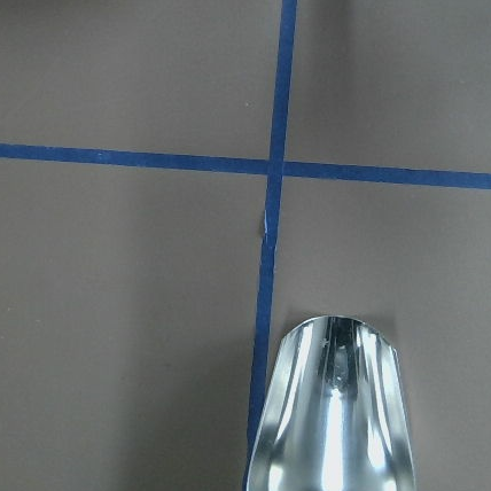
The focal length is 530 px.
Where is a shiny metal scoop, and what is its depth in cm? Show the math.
Location: (334, 413)
Edge pixels: (264, 404), (405, 404)
Apparent span = 405 - 264 = 141 px
True span ~ 8.6 cm
Depth = focal length * true span / apparent span = 530 * 8.6 / 141 = 32.3 cm
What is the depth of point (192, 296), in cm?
35.6
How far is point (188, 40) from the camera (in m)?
0.360
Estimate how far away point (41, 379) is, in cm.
36.8
